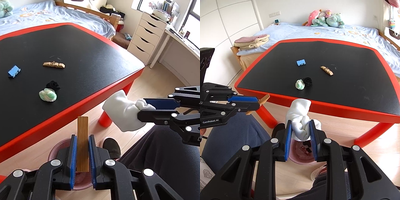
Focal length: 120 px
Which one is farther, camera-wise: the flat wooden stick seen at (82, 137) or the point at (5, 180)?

The flat wooden stick seen at (82, 137), I'd say.

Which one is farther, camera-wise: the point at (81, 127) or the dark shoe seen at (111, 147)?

The dark shoe seen at (111, 147), I'd say.

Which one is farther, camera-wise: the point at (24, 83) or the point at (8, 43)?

The point at (8, 43), I'd say.

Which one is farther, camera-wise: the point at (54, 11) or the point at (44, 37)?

The point at (54, 11), I'd say.

